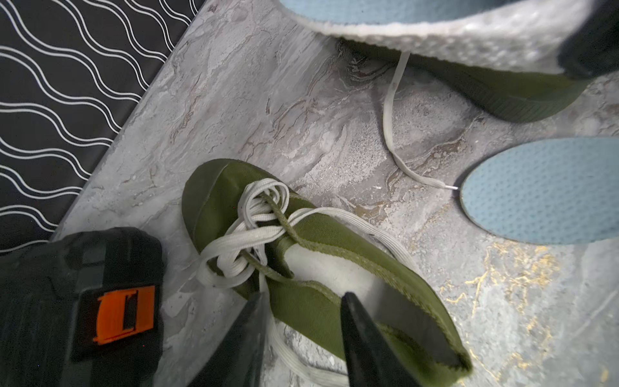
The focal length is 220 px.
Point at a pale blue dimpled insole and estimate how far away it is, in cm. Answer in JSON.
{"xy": [540, 194], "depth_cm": 18.7}
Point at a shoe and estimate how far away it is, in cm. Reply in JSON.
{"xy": [274, 245], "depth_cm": 14.6}
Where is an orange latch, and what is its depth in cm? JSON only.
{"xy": [112, 331], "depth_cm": 17.7}
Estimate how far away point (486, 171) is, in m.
0.201
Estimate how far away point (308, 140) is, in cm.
25.4
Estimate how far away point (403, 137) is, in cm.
23.0
